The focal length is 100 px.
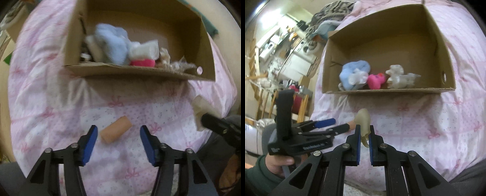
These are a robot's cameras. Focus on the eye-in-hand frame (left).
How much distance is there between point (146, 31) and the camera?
0.18 metres

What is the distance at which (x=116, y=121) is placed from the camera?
15.0 centimetres

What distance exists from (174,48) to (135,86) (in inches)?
6.58

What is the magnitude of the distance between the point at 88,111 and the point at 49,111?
0.246 ft

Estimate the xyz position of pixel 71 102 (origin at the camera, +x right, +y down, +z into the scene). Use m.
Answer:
(-0.080, 0.007, 0.142)

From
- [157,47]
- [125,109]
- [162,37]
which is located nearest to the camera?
[157,47]

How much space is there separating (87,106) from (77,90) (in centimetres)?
3.2

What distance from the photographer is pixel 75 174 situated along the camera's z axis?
0.04 metres

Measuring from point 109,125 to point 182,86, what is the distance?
0.20 metres

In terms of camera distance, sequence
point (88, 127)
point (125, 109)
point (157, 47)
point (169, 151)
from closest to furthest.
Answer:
1. point (169, 151)
2. point (157, 47)
3. point (88, 127)
4. point (125, 109)

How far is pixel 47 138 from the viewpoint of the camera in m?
0.12

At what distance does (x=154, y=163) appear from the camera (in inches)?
2.34

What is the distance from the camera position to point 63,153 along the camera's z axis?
0.06 meters

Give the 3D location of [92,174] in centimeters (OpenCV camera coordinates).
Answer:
(-4.5, 12.4, 11.2)

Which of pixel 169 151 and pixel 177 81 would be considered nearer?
pixel 169 151

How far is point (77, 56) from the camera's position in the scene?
0.364 ft

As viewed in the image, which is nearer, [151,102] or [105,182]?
[105,182]

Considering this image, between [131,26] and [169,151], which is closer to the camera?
[169,151]

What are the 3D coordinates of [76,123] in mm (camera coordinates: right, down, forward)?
(-70, 40, 137)

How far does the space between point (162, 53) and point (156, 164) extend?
0.19m

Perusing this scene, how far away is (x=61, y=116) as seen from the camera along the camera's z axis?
0.13m

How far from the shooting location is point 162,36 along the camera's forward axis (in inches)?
7.65

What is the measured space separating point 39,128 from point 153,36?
12.44 inches
